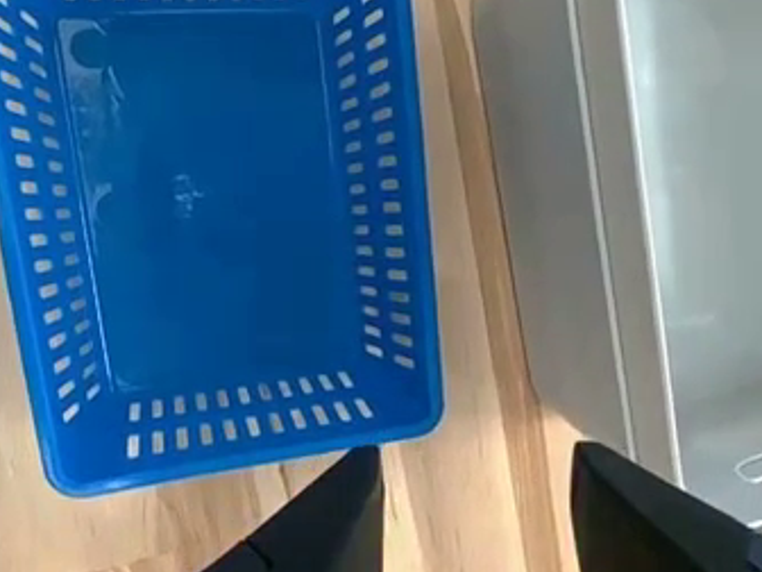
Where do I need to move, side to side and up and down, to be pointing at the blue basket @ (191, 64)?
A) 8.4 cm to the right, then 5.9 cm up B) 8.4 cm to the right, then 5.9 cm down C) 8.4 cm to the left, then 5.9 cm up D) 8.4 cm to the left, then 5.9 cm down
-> C
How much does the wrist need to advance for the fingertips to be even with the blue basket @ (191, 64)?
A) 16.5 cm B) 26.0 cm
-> A
